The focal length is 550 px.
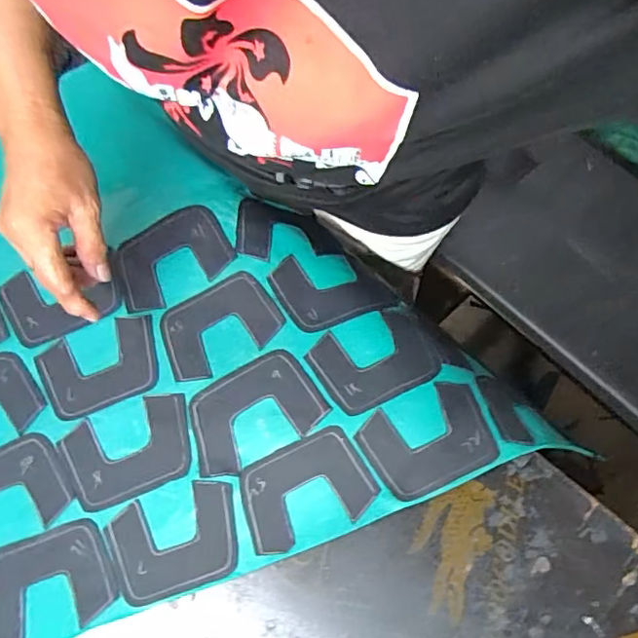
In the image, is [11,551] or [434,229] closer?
[11,551]

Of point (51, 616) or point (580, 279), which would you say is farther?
point (580, 279)

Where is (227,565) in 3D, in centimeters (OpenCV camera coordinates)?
(-6.9, 19.1, 41.9)

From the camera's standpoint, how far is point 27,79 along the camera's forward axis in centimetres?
41.2

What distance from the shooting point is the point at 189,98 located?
1.047 ft

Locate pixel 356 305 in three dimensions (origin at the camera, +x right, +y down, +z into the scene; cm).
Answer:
(3.7, -1.1, 51.2)

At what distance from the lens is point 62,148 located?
42.2 cm

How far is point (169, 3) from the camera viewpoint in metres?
0.246

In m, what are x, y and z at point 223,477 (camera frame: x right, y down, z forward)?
(-0.076, 0.131, 0.450)

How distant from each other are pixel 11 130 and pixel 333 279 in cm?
26.4

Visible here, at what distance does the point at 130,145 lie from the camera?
0.555m

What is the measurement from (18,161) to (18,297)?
16.4 cm

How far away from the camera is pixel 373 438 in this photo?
439mm

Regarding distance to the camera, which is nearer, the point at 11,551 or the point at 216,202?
the point at 11,551

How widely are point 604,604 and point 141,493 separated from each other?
0.372 m

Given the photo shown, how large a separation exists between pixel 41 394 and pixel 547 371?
3.275ft

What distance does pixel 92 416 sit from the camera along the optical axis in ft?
1.585

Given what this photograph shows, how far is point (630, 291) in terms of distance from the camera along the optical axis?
0.684 m

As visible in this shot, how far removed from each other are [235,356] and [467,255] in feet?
1.345

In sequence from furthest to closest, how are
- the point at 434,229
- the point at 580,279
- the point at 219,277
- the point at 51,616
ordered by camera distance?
the point at 580,279
the point at 434,229
the point at 219,277
the point at 51,616

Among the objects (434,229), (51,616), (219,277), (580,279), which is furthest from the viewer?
(580,279)

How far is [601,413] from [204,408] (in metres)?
0.954

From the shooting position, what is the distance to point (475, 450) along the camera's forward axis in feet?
1.378
